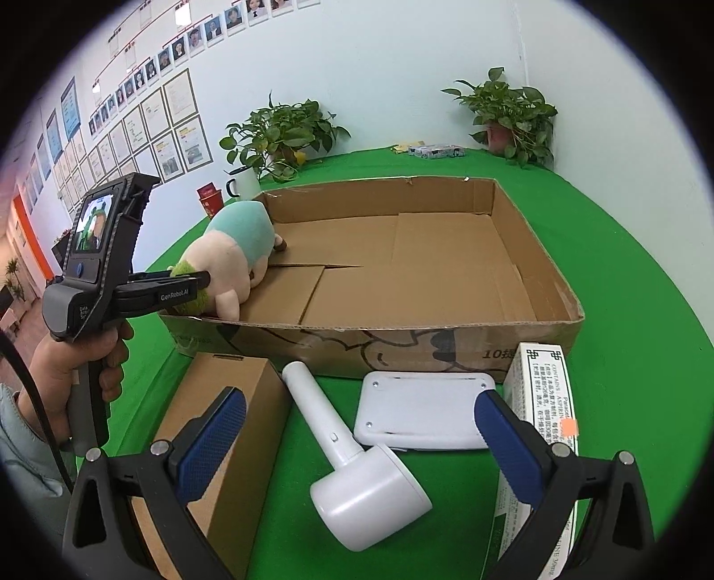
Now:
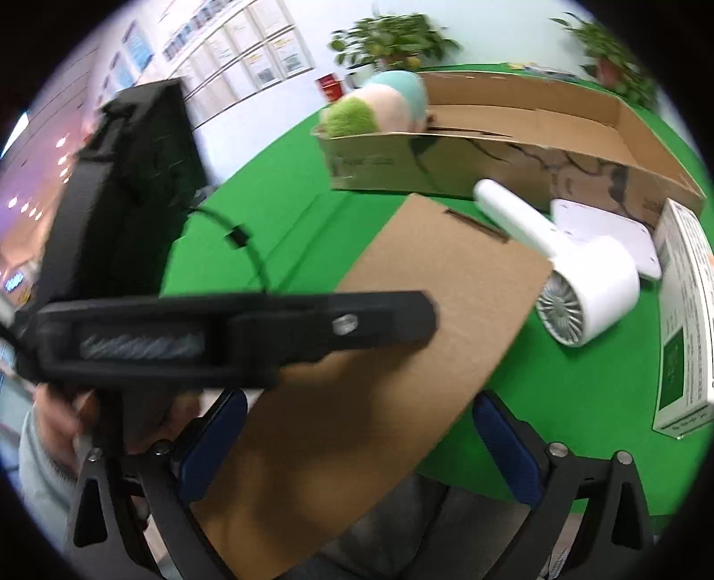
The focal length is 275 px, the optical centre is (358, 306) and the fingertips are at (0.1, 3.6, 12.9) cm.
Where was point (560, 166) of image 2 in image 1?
[366, 344]
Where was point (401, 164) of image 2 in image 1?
[218, 344]
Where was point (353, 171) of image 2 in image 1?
[186, 344]
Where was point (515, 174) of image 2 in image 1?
[320, 354]
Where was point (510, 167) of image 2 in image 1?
[311, 349]
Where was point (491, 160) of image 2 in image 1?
[291, 345]
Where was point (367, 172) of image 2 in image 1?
[195, 346]
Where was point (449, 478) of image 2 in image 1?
out of view
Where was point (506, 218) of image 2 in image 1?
[302, 413]
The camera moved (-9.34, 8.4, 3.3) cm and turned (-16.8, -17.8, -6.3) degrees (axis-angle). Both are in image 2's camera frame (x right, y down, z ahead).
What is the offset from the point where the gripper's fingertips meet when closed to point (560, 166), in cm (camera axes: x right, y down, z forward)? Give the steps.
Match in image 1: (366, 344)
Lens distortion: too large to triangulate
Depth ≈ 15.0 cm
Right of the camera ≈ 15.8 cm
Down from the camera ≈ -11.0 cm
Offset = (right, down, depth) - fingertips = (15.8, -11.0, 15.0) - (0.1, 3.6, 12.9) = (15.7, -14.6, 2.1) cm
Between the fingers? no
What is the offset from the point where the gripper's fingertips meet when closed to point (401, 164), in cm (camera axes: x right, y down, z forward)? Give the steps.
Match in image 1: (218, 344)
Lens distortion: too large to triangulate
Depth ≈ 22.9 cm
Right of the camera ≈ 3.9 cm
Down from the camera ≈ -13.2 cm
Offset = (right, down, depth) - fingertips = (3.9, -13.2, 22.9) - (0.1, 3.6, 12.9) = (3.8, -16.8, 10.0) cm
Between the fingers? no
